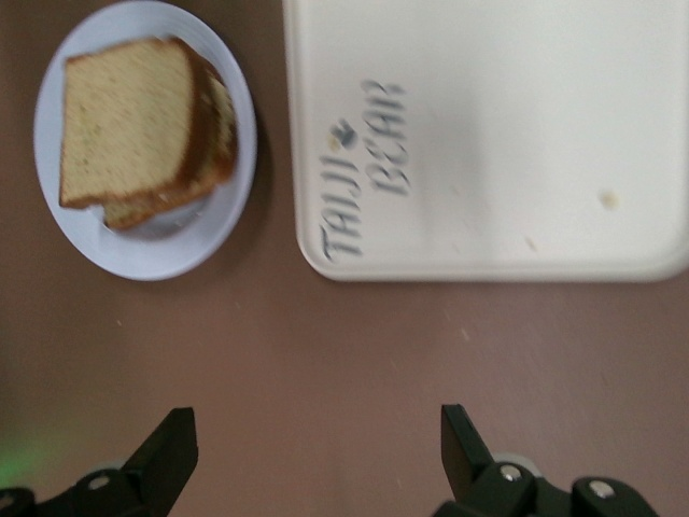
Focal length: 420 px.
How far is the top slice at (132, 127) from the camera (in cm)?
29.5
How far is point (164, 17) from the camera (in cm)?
33.0
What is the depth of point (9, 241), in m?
0.442
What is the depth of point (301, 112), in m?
0.331
